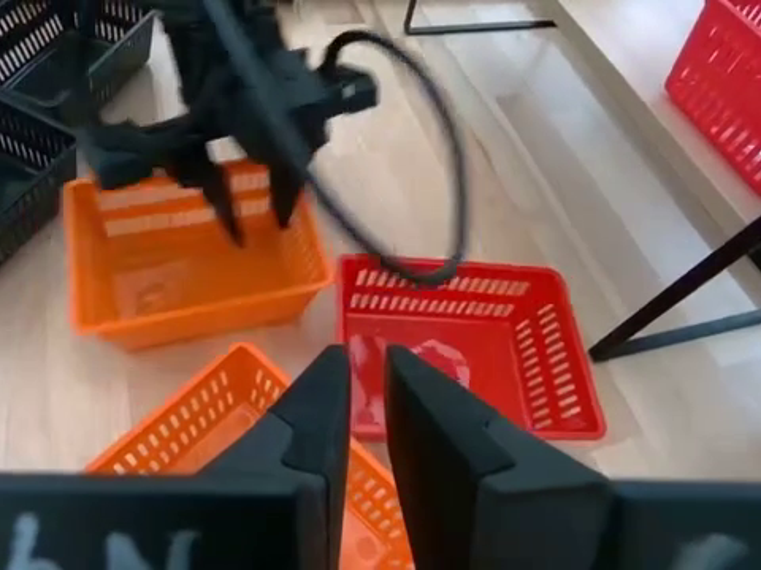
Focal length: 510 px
Horizontal position check: is the red basket at (x=745, y=84) right or left of the orange basket at (x=170, y=285) in the image? right
Judging by the image, which way, down or up, should the orange basket at (x=170, y=285) go to reach the red basket at (x=745, y=84)? up
If we drive the gripper forward 40 cm, do the fingertips go past the point where they'd be even with the orange basket at (x=170, y=285)? True or false? true
